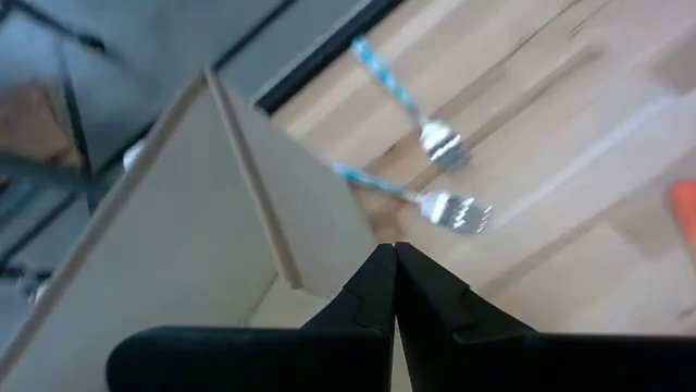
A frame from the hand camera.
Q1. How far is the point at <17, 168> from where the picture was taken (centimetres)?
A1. That's 109.2 centimetres.

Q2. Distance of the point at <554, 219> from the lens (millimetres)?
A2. I'd say 304 millimetres.

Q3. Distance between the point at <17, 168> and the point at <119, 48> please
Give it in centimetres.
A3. Best guess: 109.8 centimetres.

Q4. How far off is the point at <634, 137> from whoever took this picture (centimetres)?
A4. Estimated at 29.9 centimetres.

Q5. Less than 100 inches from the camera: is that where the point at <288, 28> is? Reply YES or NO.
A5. YES.

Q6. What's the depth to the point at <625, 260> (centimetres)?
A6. Close to 27.9 centimetres.

